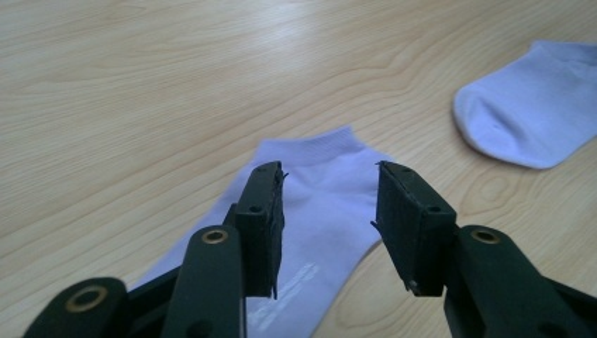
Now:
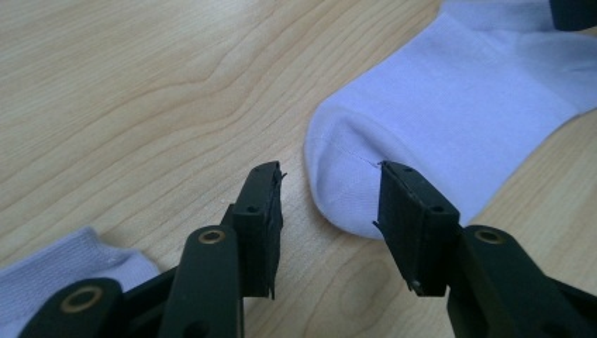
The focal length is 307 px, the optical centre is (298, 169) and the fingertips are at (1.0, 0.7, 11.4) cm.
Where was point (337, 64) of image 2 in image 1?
[465, 69]
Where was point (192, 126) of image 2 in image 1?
[381, 91]
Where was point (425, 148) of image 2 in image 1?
[529, 121]
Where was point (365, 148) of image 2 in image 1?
[491, 116]
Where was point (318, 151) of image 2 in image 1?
[467, 111]
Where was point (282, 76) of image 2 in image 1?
[431, 72]
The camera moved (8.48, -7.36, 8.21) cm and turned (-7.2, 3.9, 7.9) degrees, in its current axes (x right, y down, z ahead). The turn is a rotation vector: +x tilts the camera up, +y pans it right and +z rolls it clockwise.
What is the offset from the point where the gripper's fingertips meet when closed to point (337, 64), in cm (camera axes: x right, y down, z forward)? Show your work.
Same point in image 1: (465, 69)
Lens distortion: small
Without the rotation = (465, 69) rotated by (7.2, -3.9, -7.9) degrees = (429, 7)
Parallax in x = 429 − 337 = 92 px
Pixels from centre = 429 − 298 = 131 px
Depth = (focal length × move right − pixels from centre × move ahead) ÷ parallax = (307 × 8.48 − 131 × 8.21) ÷ 92 = (2603.36 − 1075.51) ÷ 92 = 1527.85 ÷ 92 = 16.6 cm
Right of the camera = (x − centre x) × depth ÷ focal length = (337 − 298) × 16.6 ÷ 307 = 2.1 cm
Down from the camera = (y − centre y) × depth ÷ focal length = (64 − 169) × 16.6 ÷ 307 = -5.7 cm
From the fingertips = (right, down, depth) − fingertips = (2.1, -5.7, 16.6) − (1.0, 0.7, 11.4) = (1.1, -6.4, 5.2) cm
Between the fingers? no
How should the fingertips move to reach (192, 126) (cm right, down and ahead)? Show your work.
Same point in image 1: (381, 91)
Lens distortion: small
Without the rotation = (381, 91) rotated by (7.2, -3.9, -7.9) degrees = (348, 40)
Parallax in x = 348 − 192 = 156 px
Pixels from centre = 348 − 298 = 50 px
Depth = (focal length × move right − pixels from centre × move ahead) ÷ parallax = (307 × 8.48 − 50 × 8.21) ÷ 156 = (2603.36 − 410.5) ÷ 156 = 2192.86 ÷ 156 = 14.1 cm
Right of the camera = (x − centre x) × depth ÷ focal length = (192 − 298) × 14.1 ÷ 307 = -4.9 cm
Down from the camera = (y − centre y) × depth ÷ focal length = (126 − 169) × 14.1 ÷ 307 = -2.0 cm
From the fingertips = (right, down, depth) − fingertips = (-4.9, -2.0, 14.1) − (1.0, 0.7, 11.4) = (-5.9, -2.7, 2.7) cm
Between the fingers? no
